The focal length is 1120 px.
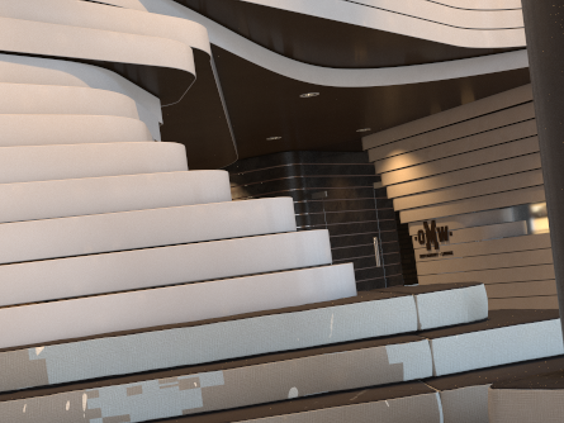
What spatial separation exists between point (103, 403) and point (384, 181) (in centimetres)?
1105

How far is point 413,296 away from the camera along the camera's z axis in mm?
4889

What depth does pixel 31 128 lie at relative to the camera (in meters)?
5.46

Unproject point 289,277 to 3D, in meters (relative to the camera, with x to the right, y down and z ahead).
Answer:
(0.04, 0.31, 5.12)

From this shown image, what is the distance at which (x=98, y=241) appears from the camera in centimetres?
502

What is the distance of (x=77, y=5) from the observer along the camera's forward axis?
20.6 ft

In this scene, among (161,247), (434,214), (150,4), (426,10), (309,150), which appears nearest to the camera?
(161,247)

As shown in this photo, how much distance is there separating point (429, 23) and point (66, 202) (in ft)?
17.8

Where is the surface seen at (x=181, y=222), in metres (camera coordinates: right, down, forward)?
(-0.46, 0.05, 5.19)

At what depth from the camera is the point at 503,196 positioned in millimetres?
13053

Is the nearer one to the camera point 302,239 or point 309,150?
point 302,239

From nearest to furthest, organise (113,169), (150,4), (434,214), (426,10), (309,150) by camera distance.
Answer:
(113,169) < (150,4) < (426,10) < (434,214) < (309,150)

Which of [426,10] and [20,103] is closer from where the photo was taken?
[20,103]

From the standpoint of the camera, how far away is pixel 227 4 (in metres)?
7.64

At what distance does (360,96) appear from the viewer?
37.7ft

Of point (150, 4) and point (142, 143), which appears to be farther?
point (150, 4)

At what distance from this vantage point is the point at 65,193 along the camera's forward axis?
5.13 metres

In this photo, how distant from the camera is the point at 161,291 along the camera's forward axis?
4900mm

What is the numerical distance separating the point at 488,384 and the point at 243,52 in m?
4.85

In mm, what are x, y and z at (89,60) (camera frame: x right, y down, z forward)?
(-1046, -821, 6227)

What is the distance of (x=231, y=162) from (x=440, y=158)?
2.79m

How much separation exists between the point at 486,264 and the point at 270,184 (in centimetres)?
384

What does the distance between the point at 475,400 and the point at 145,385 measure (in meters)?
1.30
